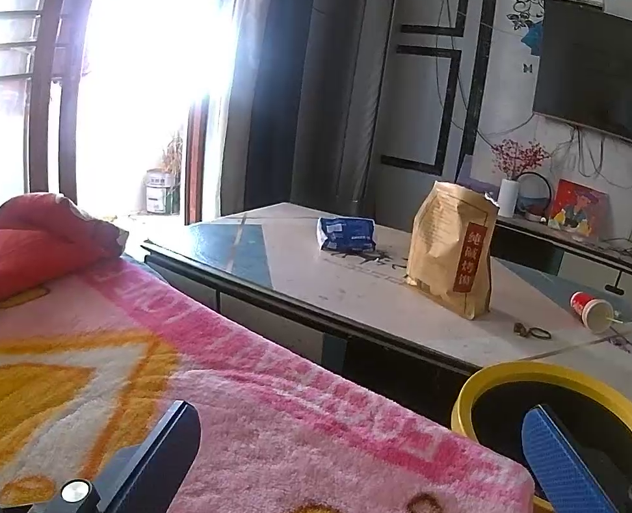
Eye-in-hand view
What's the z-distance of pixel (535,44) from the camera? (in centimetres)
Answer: The depth is 181.9 cm.
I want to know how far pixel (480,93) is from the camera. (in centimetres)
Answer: Depth: 208.4 cm.
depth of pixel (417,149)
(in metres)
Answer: I'd estimate 2.384 m.
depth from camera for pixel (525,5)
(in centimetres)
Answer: About 178.4 cm from the camera.
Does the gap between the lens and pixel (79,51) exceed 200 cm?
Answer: No
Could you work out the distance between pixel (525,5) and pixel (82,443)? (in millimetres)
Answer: Estimated: 2635 mm.
